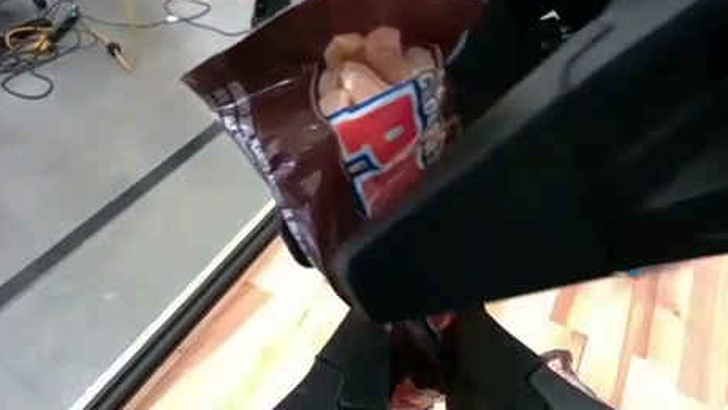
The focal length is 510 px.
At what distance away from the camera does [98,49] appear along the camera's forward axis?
8.696 ft

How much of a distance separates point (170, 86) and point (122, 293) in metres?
1.188

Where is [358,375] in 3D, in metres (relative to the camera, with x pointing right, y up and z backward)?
(-0.001, -0.024, -0.069)

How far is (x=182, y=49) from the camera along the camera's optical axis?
8.728 ft

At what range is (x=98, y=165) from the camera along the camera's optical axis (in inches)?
79.80

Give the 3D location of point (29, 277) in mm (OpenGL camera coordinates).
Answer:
(-1075, -234, -1631)

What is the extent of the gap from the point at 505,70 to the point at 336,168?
5.7 cm

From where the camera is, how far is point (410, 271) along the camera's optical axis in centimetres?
6.5

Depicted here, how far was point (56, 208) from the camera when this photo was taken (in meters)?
1.854

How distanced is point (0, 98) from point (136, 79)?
591 millimetres

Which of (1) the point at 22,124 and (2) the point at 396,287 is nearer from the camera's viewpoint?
(2) the point at 396,287

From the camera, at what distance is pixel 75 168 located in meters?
2.011

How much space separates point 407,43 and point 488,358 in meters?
0.050

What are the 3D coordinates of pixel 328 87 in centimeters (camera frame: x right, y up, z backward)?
(-0.5, 1.8, -8.0)

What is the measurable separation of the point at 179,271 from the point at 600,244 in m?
1.707

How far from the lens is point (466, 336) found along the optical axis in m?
0.086

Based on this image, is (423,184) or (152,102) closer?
(423,184)

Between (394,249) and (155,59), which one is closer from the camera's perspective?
(394,249)

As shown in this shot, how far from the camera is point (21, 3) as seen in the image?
9.417ft

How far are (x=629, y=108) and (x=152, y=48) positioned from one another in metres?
2.943

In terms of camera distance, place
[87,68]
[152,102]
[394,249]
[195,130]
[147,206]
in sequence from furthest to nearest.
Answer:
[87,68], [152,102], [195,130], [147,206], [394,249]

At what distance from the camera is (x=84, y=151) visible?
208.3 cm

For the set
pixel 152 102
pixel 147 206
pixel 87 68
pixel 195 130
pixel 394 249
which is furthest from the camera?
pixel 87 68
